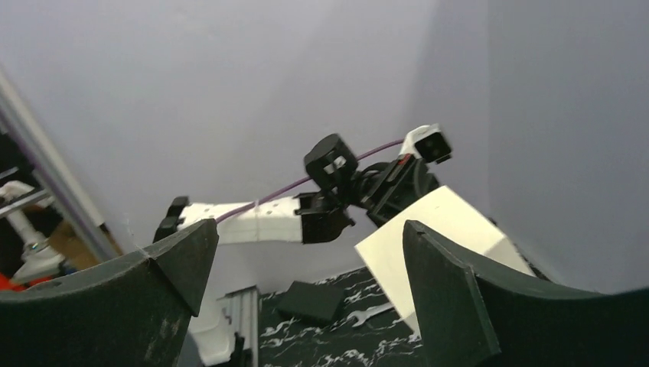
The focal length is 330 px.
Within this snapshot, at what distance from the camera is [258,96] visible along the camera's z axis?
29.27 inches

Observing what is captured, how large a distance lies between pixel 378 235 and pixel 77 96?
2.283ft

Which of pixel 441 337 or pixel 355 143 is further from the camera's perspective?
pixel 355 143

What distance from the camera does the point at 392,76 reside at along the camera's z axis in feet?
2.55

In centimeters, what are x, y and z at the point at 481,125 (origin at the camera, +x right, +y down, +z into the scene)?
(41.4, -16.4, 87.6)

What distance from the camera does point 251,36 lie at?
0.69m

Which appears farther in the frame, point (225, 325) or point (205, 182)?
point (205, 182)

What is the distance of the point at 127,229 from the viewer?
82.8cm

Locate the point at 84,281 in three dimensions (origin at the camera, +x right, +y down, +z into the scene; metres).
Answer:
(-0.058, 0.023, 0.079)

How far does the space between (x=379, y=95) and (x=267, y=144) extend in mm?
292

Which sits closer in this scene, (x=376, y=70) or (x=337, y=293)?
(x=376, y=70)

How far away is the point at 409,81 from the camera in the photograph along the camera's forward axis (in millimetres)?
789

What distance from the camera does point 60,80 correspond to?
0.66m

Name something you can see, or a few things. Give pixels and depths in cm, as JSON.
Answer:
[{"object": "desk", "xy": [321, 340], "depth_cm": 77.3}]

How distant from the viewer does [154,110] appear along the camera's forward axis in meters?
0.72

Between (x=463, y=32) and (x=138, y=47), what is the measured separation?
27.87 inches

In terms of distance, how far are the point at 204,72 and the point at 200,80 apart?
0.02 metres

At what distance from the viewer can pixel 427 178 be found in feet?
1.41
